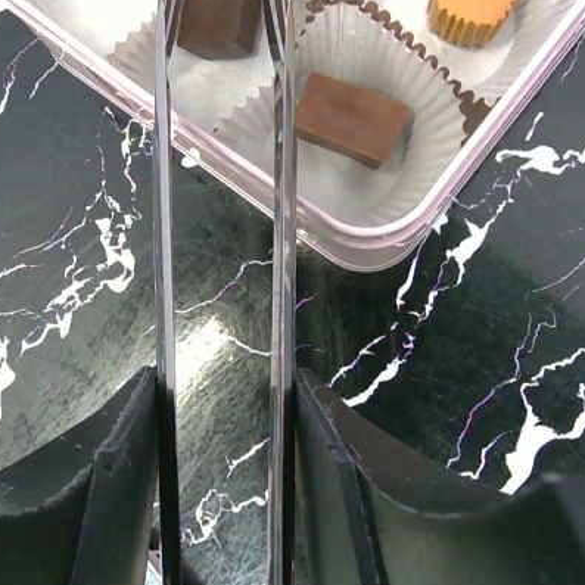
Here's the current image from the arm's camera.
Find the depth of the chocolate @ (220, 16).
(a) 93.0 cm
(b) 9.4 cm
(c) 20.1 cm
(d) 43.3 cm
(c) 20.1 cm
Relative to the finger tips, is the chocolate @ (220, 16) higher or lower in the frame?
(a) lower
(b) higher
(b) higher
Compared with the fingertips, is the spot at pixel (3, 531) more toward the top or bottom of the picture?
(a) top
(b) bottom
(b) bottom
